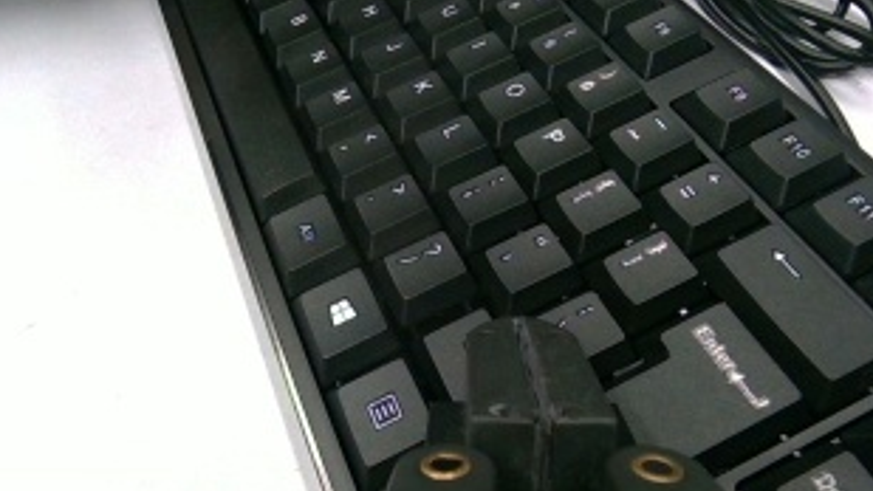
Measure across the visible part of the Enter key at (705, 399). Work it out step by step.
True size ≈ 2.0 cm
Edge pixels: (670, 357), (750, 452)
Size in the image = √((750 − 670)² + (452 − 357)²) = 124 px
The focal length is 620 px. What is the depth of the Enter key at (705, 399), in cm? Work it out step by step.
Depth = focal length × true size / size in the image = 620 × 2.0 / 124 = 10.0 cm
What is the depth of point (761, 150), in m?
0.13
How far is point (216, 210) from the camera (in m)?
0.17
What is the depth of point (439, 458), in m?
0.07
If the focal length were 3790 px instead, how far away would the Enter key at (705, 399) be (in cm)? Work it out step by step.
Depth = focal length × true size / size in the image = 3790 × 2.0 / 124 = 61.1 cm
